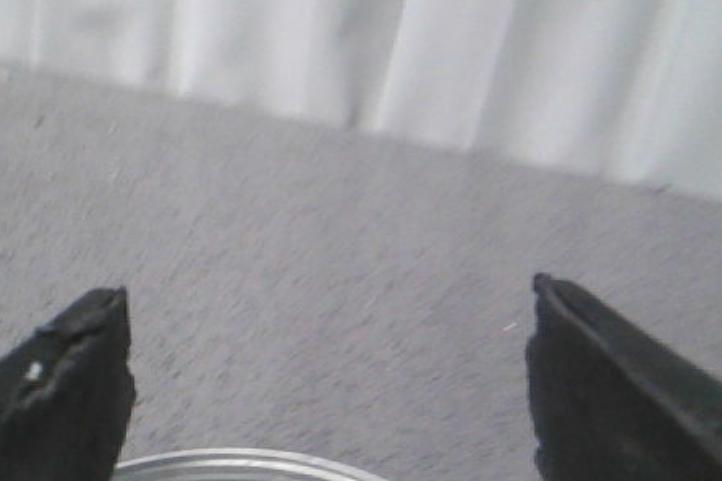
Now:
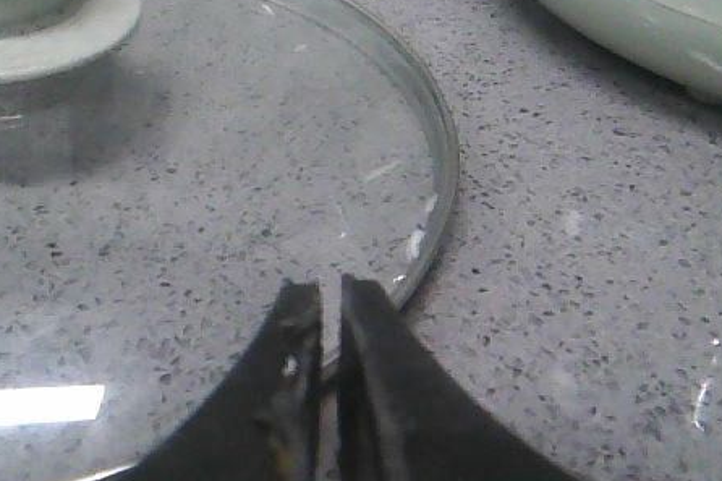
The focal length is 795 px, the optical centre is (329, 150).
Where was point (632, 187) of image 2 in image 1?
out of view
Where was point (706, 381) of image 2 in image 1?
out of view
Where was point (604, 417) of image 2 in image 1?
out of view
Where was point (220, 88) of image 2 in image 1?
out of view
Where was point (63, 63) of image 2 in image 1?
out of view
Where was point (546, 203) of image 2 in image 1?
out of view
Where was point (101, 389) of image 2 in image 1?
out of view
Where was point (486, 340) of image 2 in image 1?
out of view
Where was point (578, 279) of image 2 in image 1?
out of view
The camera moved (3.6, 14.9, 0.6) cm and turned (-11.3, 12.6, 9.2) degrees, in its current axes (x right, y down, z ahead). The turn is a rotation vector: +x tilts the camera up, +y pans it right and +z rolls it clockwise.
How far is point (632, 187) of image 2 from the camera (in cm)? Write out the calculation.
Match in image 1: out of view, so can't triangulate
Estimated depth ≈ 23.0 cm
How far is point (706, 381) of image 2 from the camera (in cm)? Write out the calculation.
Match in image 1: out of view, so can't triangulate
Estimated depth ≈ 17.4 cm
